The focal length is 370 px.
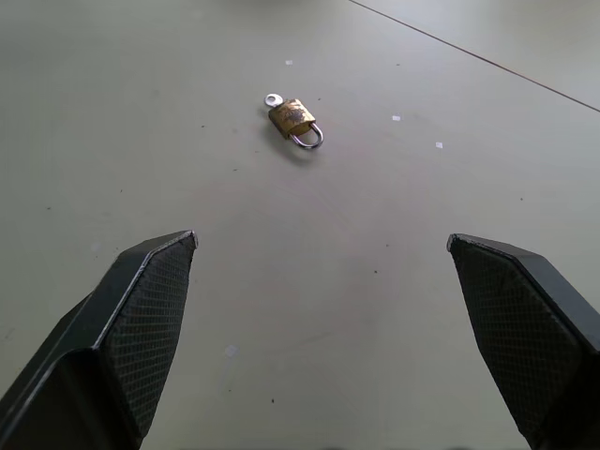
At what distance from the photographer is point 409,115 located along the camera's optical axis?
264 mm

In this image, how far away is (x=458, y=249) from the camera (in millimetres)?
96

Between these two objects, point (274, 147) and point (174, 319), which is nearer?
point (174, 319)

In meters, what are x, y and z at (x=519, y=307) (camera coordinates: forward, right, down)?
(0.070, 0.043, 0.016)

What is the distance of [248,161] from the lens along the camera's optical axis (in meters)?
0.237

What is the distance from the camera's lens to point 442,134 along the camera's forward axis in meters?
0.256

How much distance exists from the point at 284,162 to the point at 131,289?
0.179m

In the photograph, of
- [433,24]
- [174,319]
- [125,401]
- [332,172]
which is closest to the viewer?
[125,401]

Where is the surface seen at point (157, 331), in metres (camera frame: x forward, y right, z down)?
(0.073, -0.027, 0.021)

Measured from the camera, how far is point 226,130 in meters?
0.251

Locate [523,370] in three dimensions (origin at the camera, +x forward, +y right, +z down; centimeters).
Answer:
(6.9, 4.3, 2.8)

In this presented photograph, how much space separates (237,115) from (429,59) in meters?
0.165

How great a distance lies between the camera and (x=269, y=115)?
0.253 meters

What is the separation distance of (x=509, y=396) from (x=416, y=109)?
23.2cm

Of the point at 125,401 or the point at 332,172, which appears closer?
the point at 125,401

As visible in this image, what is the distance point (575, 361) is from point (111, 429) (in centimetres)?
7.6

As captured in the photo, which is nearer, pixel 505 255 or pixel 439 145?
pixel 505 255

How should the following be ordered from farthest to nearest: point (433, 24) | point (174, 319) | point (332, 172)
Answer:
point (433, 24), point (332, 172), point (174, 319)

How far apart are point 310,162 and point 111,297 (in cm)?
18.5

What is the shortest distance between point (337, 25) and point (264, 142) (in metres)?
0.152

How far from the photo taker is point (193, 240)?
0.335 feet

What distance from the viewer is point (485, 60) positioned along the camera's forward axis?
300mm

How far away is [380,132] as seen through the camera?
0.253m
